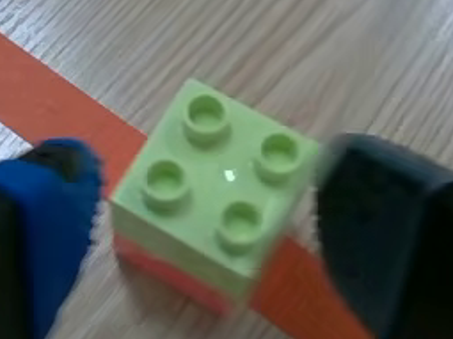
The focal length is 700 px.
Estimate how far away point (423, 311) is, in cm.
11.1
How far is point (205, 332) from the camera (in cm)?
16.1
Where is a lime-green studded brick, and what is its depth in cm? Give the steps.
Location: (215, 183)
Endpoints: (169, 268), (253, 108)
Apparent span = √((253 - 169)² + (268 - 108)²) = 181 px
Physical span ≈ 3.8 cm
Distance from the camera = focal length × physical span / apparent span = 700 × 3.8 / 181 = 14.7 cm
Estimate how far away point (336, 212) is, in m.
0.14
